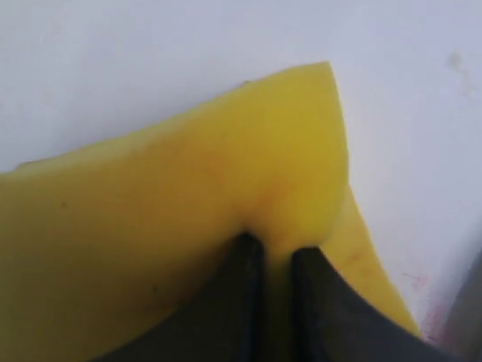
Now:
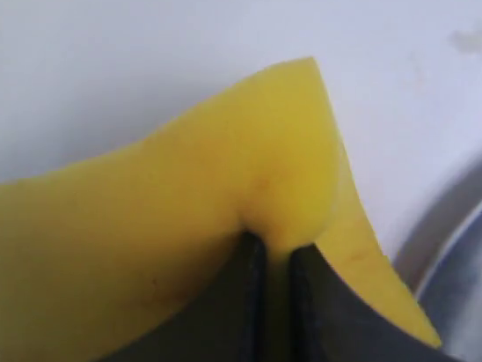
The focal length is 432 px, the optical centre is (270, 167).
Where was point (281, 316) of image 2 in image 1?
on the gripper
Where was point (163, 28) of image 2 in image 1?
[155, 47]
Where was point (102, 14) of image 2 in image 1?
[95, 39]
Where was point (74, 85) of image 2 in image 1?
[73, 116]
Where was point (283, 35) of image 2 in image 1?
[283, 39]
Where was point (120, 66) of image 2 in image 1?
[116, 91]
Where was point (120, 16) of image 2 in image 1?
[112, 39]
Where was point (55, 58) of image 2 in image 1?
[54, 89]
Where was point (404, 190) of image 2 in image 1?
[440, 208]
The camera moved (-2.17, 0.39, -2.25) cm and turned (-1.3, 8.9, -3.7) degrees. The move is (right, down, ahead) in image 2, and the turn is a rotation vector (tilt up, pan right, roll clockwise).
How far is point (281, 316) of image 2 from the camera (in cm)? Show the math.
Same point in image 1: it moves with the camera, so can't triangulate
Depth by eye ≈ 11.0 cm
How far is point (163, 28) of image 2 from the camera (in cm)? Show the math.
Same point in image 1: (155, 47)
Lens distortion: small
Without the rotation = (155, 47) rotated by (1.3, -8.9, 3.7) degrees = (87, 20)
Parallax in x = 87 - 163 = -76 px
Pixels from centre = 87 - 270 = -183 px
Depth = (focal length · move right - pixels from centre · move ahead) / parallax = (432 · (-2.17) - (-183) · (-2.25)) / (-76) = (-937.44 - 411.75) / (-76) = -1349.19 / (-76) = 17.8 cm
